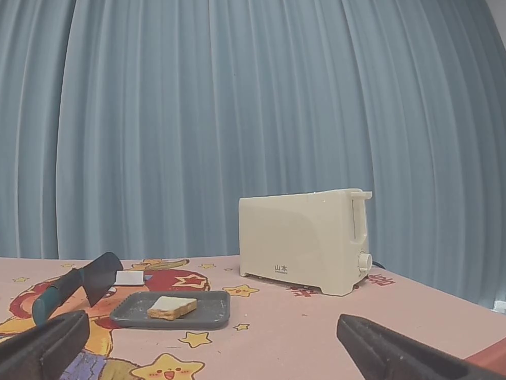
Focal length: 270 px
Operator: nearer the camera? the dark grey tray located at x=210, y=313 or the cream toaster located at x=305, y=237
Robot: The dark grey tray.
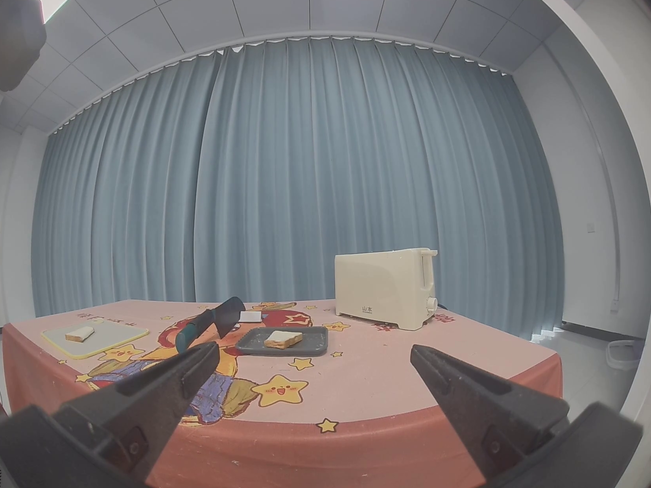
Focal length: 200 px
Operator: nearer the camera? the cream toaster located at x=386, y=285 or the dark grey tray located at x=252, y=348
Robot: The dark grey tray.
